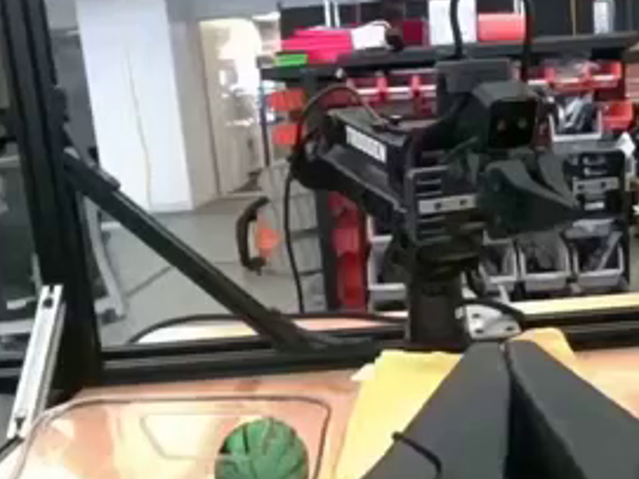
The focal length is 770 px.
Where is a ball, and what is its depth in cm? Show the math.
Position in the image: (262, 454)
Endpoints: (215, 468), (307, 468)
Size in pixels = 307 - 215 = 92 px
Actual size ≈ 5.8 cm
Depth = focal length * actual size / size in pixels = 770 * 5.8 / 92 = 48.5 cm
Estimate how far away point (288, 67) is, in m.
2.466
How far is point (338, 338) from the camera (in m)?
0.788
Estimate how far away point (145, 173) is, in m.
4.932
